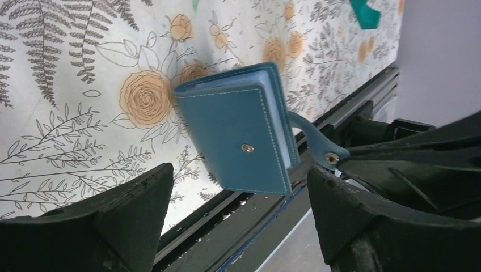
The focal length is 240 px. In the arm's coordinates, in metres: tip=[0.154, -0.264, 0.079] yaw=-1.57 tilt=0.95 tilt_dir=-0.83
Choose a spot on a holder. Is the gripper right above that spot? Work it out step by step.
Holder: pixel (241, 133)
Where the gripper would land: (174, 143)
Offset right in the picture ≈ 0.023 m
Offset up in the picture ≈ 0.015 m
Picture right, in the arm's axes = (cos(yaw), sin(yaw)) = (cos(-1.57), sin(-1.57)) = (0.001, -1.000)
Picture up, in the arm's axes = (-sin(yaw), cos(yaw)) = (1.000, 0.001)
Move = offset right × picture right + offset up × picture up = 0.023 × (0.001, -1.000) + 0.015 × (1.000, 0.001) = (0.015, -0.023) m
Goal = tip + move = (0.154, -0.264) + (0.015, -0.023) = (0.169, -0.287) m
Length of the move = √(0.015² + (-0.023)²) = 0.027 m
Lined up (within 0.02 m)? 0.027 ≥ 0.02, so no
